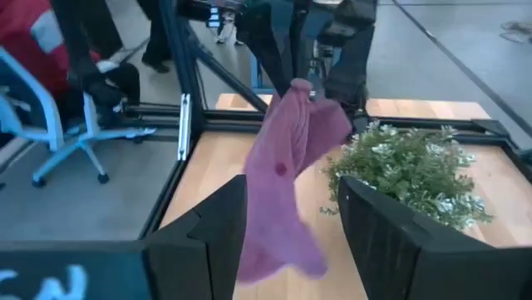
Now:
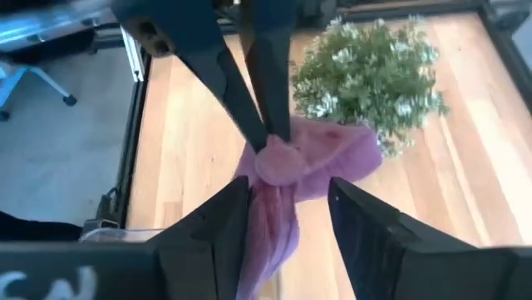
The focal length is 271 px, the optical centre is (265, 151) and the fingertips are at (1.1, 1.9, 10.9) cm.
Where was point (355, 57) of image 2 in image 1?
[393, 151]
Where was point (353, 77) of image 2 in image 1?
[392, 167]
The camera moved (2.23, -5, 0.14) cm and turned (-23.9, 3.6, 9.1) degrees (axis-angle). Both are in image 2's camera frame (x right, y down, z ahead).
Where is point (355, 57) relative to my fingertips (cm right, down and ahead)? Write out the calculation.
In image 1: (393, 151)
Lens distortion: small
Corrected for the turn = (393, 151) rotated by (23.9, -3.6, -9.1) degrees = (374, 11)
Disparity in y = 11 - 57 = -46 px
Pixels from centre = 11 - 151 = -140 px
Depth = (focal length * move down - pixels from centre * move ahead) / disparity = (271 * (-5) - (-140) * 0.14) / (-46) = (-1355 - (-19.6)) / (-46) = -1335.4 / (-46) = 29.0 cm
Right of the camera = (x - centre x) * depth / focal length = (355 - 265) * 29.0 / 271 = 9.6 cm
Down from the camera = (y - centre y) * depth / focal length = (57 - 151) * 29.0 / 271 = -10.1 cm
Offset = (right, down, depth) - fingertips = (9.6, -10.1, 29.0) - (1.1, 1.9, 10.9) = (8.5, -12.0, 18.1) cm
Between the fingers? no
